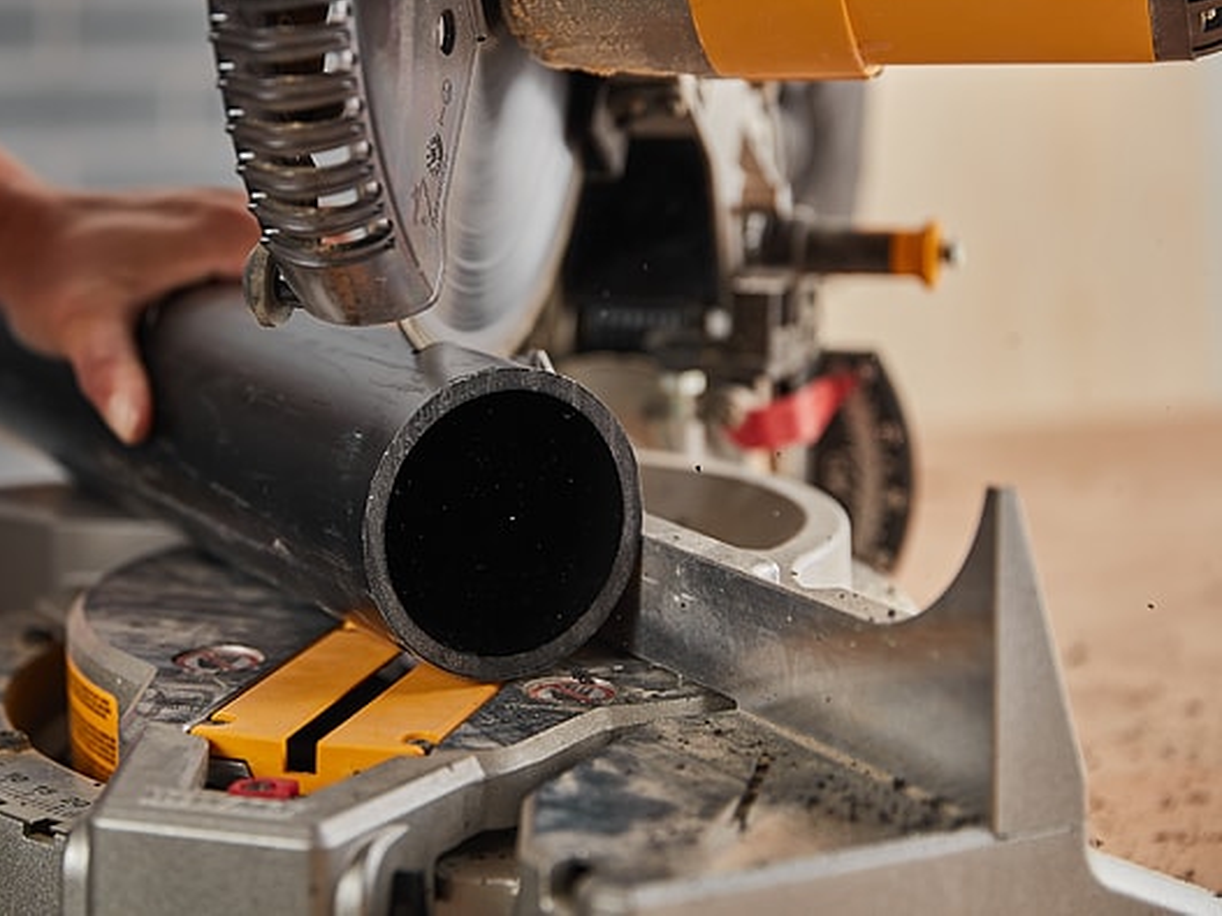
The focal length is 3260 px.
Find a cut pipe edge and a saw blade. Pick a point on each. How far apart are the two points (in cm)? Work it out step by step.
Cut pipe edge: at (504, 525), depth ≈ 123.4 cm
Saw blade: at (506, 202), depth ≈ 130.3 cm
Offset in the image plane ≈ 12.7 cm
Depth offset = 130.3 - 123.4 = 6.9 cm
Straight-line distance = √(offset in the image plane² + depth offset²) = √(12.7² + 6.9²) = 14.5 cm
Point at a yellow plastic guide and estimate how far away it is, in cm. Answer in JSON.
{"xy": [323, 689], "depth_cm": 119.6}
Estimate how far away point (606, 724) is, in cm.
114.8
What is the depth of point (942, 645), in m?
1.05
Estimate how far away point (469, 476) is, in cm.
122.9
